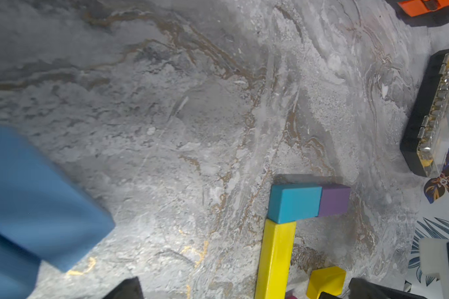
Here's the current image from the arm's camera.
Operator: Which one is more distant from the lens: the teal block at (295, 200) or the purple block at (334, 197)?
Robot: the purple block
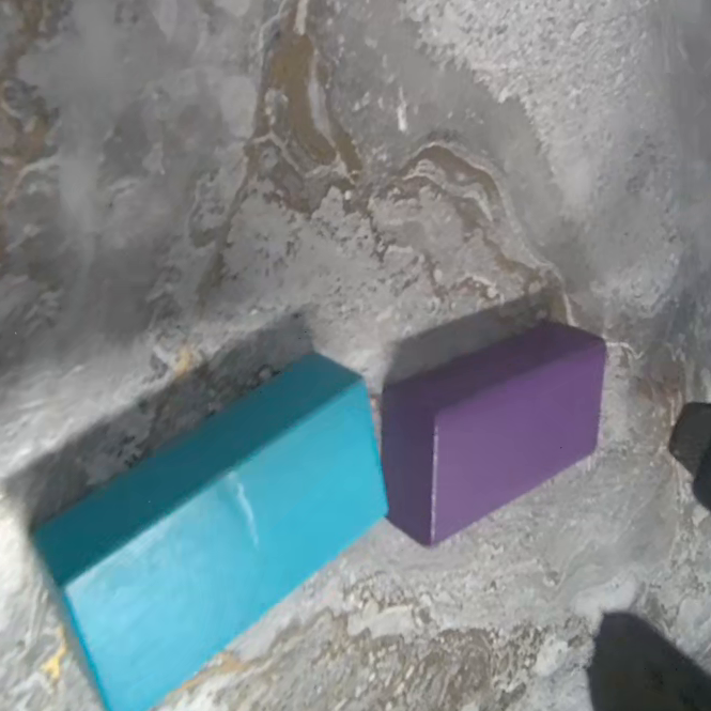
Operator: Which one is more distant from the lens: the teal block at (192, 542) or the purple block at (492, 422)?
Robot: the purple block
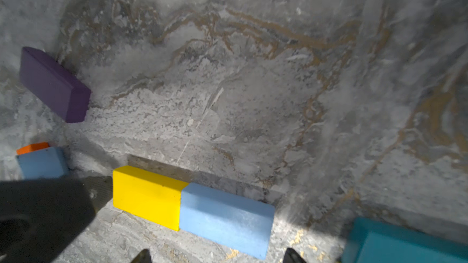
Operator: Which one is more distant from the lens: the orange block at (39, 146) or the light blue block at (233, 220)?
Robot: the orange block
